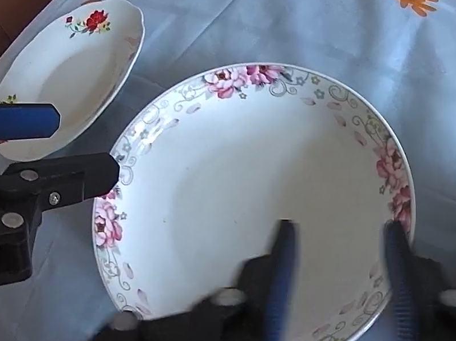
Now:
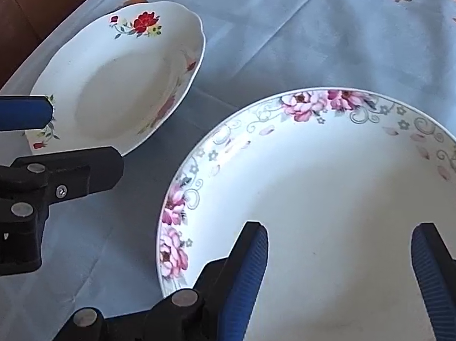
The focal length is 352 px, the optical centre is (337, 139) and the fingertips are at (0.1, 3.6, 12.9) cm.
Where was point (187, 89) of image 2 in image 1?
[126, 76]
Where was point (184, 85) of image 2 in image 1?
[124, 73]
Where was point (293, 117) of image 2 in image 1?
[217, 94]
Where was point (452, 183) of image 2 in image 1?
[368, 148]
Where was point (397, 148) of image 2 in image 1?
[315, 117]
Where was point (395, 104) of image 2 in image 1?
[309, 75]
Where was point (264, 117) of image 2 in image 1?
[190, 96]
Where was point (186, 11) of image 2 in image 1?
[130, 6]
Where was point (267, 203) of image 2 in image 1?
[195, 177]
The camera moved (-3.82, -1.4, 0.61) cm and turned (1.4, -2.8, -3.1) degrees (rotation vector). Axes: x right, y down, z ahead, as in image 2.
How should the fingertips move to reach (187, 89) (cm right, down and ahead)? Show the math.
Same point in image 1: (126, 76)
Lens distortion: too large to triangulate
Depth ≈ 21.9 cm
Right of the camera ≈ -10.0 cm
Down from the camera ≈ -3.4 cm
Offset = (right, down, depth) - fingertips = (-10.0, -3.4, 21.9) - (0.1, 3.6, 12.9) = (-10.1, -7.0, 9.0) cm
Between the fingers? no
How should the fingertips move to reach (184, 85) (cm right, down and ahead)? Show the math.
Same point in image 1: (124, 73)
Lens distortion: too large to triangulate
Depth ≈ 22.4 cm
Right of the camera ≈ -10.5 cm
Down from the camera ≈ -3.8 cm
Offset = (right, down, depth) - fingertips = (-10.5, -3.8, 22.4) - (0.1, 3.6, 12.9) = (-10.6, -7.4, 9.5) cm
Between the fingers? no
